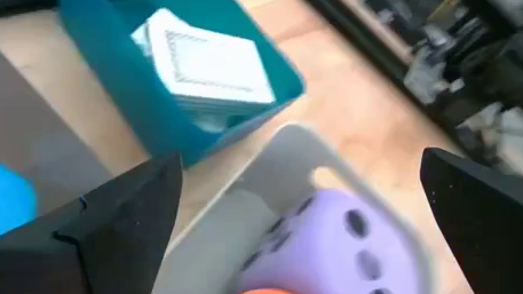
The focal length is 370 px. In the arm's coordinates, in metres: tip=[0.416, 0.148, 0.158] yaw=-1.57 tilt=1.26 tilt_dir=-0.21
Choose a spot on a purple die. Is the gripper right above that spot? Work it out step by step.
Purple die: pixel (325, 241)
Going straight down, the gripper lands: below the image
Error right in the image ~ 0.072 m
Error up in the image ~ 0.027 m
Image right, in the arm's axes = (cos(yaw), sin(yaw)) = (cos(-1.57), sin(-1.57)) = (0.001, -1.000)
Image up, in the arm's axes = (-sin(yaw), cos(yaw)) = (1.000, 0.001)
Move = error right * image right + error up * image up = 0.072 * (0.001, -1.000) + 0.027 * (1.000, 0.001) = (0.027, -0.072) m
Target = tip + move = (0.416, 0.148) + (0.027, -0.072) = (0.443, 0.076) m
Length of the move = sqrt(0.027**2 + (-0.072)**2) = 0.077 m
Lined up (within 0.02 m)? 0.077 >= 0.02, so no
